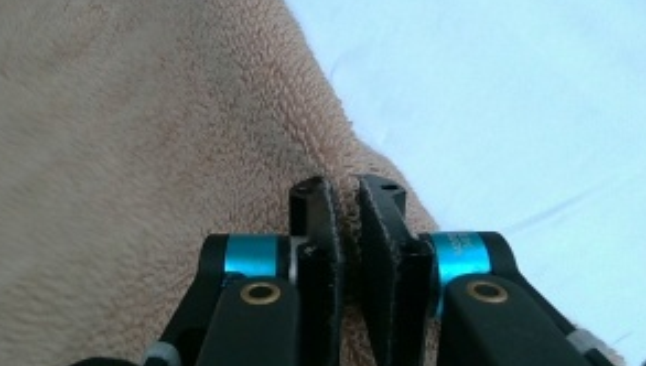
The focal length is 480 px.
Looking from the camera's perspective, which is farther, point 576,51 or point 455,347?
point 576,51

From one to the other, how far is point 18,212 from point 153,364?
199 mm

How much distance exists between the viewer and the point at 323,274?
0.082m

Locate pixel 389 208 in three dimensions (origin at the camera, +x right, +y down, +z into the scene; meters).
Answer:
(0.013, 0.005, 0.096)

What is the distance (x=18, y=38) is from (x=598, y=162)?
0.331m

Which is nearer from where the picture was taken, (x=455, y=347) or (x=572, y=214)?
(x=455, y=347)

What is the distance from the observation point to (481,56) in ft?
0.950

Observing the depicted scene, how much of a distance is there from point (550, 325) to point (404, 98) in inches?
8.57

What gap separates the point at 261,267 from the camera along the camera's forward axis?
82 mm

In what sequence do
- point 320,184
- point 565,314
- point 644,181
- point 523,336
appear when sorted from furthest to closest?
point 644,181, point 565,314, point 320,184, point 523,336

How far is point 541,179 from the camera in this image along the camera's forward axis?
236mm

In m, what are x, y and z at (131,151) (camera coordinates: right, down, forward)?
(-0.088, -0.015, 0.214)

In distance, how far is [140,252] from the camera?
182 mm

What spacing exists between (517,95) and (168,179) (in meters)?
0.191

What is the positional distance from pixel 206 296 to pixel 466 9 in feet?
0.965

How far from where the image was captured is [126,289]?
173mm

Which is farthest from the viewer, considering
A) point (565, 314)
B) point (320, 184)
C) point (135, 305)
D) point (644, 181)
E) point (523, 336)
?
point (644, 181)

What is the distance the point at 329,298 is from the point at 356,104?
0.649ft

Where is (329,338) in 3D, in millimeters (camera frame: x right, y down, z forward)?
(1, 27, 82)

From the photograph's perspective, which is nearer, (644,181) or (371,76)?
(644,181)

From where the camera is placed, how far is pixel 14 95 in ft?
0.862

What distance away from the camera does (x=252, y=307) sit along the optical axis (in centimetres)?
6.7

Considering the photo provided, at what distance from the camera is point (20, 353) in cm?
16.9
